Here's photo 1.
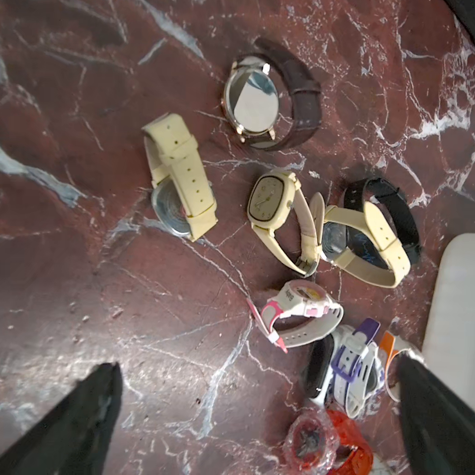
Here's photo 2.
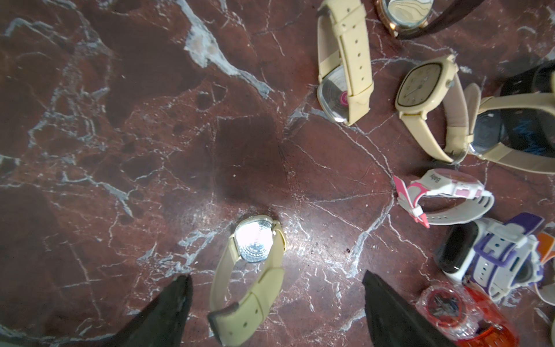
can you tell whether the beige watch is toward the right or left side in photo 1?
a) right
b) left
a)
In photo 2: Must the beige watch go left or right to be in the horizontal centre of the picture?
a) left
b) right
a)
